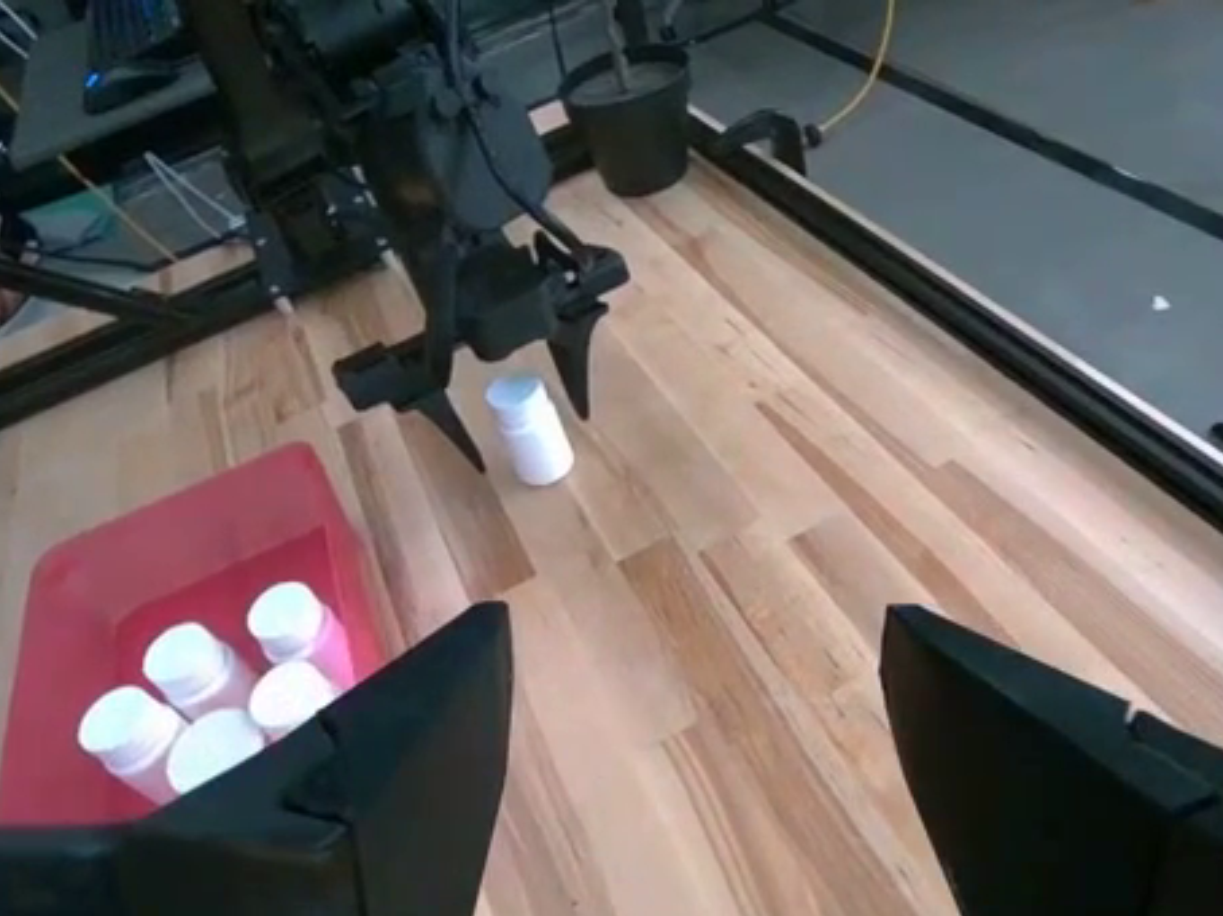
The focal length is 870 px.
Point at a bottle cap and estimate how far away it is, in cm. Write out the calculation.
Position in the image: (292, 618)
Edge pixels: (262, 646), (313, 595)
Apparent size = √((313 − 262)² + (646 − 595)²) = 72 px
True size ≈ 3.6 cm
Depth = focal length × true size ÷ apparent size = 870 × 3.6 ÷ 72 = 43.5 cm
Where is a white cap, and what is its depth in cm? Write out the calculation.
Position in the image: (219, 739)
Edge pixels: (169, 771), (252, 721)
Apparent size = √((252 − 169)² + (771 − 721)²) = 97 px
True size ≈ 4.5 cm
Depth = focal length × true size ÷ apparent size = 870 × 4.5 ÷ 97 = 40.4 cm
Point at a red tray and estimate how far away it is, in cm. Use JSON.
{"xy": [184, 561], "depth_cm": 57.7}
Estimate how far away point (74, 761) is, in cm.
47.9
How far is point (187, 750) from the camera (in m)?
0.41
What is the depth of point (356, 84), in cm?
42.3
